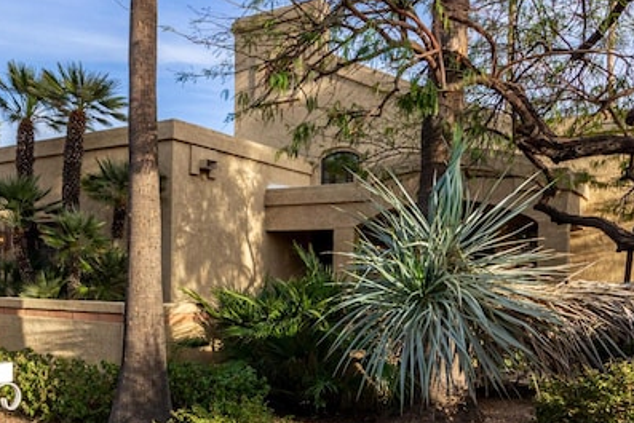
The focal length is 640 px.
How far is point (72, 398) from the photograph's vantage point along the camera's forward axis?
22.4 ft

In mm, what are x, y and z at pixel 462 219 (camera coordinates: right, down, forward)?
(1134, 69, 5123)

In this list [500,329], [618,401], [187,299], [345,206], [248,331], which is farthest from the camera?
[345,206]

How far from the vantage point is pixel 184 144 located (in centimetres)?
1165

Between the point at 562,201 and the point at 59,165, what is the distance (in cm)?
987

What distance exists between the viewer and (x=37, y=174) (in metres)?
13.5

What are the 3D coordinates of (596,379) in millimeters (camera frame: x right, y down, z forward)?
(2464, 1493, 5789)

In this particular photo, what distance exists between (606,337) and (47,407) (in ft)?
19.1

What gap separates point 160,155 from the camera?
11.5 m

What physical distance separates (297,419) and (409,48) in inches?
180

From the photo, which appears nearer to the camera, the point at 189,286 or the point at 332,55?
the point at 332,55

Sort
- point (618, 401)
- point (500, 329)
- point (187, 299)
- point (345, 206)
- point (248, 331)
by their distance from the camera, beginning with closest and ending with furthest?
point (500, 329), point (618, 401), point (248, 331), point (187, 299), point (345, 206)

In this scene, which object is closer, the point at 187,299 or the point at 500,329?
the point at 500,329

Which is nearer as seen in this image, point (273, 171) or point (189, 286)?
point (189, 286)

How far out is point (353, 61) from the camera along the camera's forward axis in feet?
23.3

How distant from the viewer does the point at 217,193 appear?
12.4 m

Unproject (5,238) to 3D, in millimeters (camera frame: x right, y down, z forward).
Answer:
(-5855, 505, 11486)

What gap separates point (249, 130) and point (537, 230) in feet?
29.7

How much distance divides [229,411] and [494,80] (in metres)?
4.54

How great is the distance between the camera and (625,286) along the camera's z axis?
488 centimetres

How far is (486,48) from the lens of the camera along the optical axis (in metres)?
8.69

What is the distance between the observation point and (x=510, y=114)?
28.3 ft

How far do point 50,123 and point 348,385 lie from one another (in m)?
8.51
